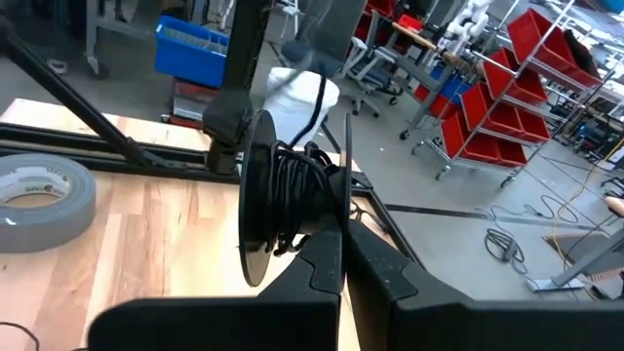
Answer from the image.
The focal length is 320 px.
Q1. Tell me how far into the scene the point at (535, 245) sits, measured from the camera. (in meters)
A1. 2.83

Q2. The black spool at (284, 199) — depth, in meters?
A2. 0.13

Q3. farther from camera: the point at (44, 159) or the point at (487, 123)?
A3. point at (487, 123)

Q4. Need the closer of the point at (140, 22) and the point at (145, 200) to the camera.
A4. point at (145, 200)

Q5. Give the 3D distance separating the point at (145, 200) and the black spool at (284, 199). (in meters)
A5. 0.47

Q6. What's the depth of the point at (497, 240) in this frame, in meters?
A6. 2.57

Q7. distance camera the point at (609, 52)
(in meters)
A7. 3.40

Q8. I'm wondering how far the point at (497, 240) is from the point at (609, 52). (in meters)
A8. 2.67

